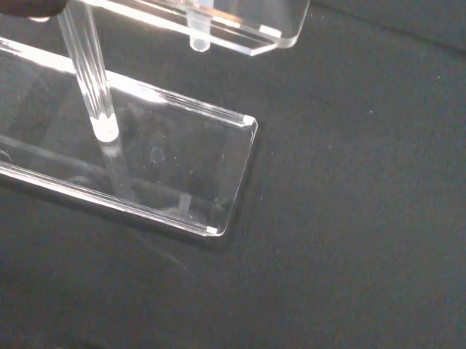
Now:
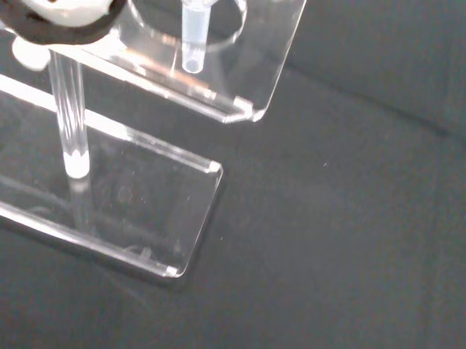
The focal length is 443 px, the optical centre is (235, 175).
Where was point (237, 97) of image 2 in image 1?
[262, 26]
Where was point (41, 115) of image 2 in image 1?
[63, 81]
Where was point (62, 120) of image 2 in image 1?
[82, 81]
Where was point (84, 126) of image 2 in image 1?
[107, 85]
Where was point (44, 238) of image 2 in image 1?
[79, 204]
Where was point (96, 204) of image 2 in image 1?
[129, 168]
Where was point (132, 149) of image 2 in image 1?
[161, 108]
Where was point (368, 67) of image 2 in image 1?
[414, 0]
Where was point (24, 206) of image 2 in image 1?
[57, 173]
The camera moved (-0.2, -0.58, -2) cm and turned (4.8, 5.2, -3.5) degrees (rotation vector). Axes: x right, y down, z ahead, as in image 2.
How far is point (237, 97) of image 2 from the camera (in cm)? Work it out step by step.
Same point in image 1: (262, 26)
Lens distortion: small
Corrected for the turn = (262, 26) rotated by (-4.8, -5.2, 3.5) degrees = (229, 67)
Parallax in y = 67 - 97 = -30 px
Pixels from centre = 67 - 175 = -108 px
Depth = (focal length * move down - pixels from centre * move ahead) / parallax = (443 * (-0.58) - (-108) * (-2)) / (-30) = (-256.94 - 216) / (-30) = -472.94 / (-30) = 15.8 cm
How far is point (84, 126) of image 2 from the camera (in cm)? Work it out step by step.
Same point in image 1: (107, 85)
Lens distortion: small
Corrected for the turn = (107, 85) rotated by (-4.8, -5.2, 3.5) degrees = (69, 112)
Parallax in x = 69 - 84 = -15 px
Pixels from centre = 69 - 235 = -166 px
Depth = (focal length * move right - pixels from centre * move ahead) / parallax = (443 * (-0.2) - (-166) * (-2)) / (-15) = (-88.6 - 332) / (-15) = -420.6 / (-15) = 28.0 cm
